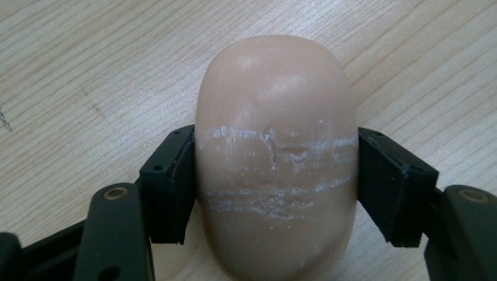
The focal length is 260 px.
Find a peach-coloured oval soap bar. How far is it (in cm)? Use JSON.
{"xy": [277, 127], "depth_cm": 7.3}
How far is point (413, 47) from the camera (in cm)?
10.4
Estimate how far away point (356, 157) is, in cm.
8.4
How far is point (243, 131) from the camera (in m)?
0.074
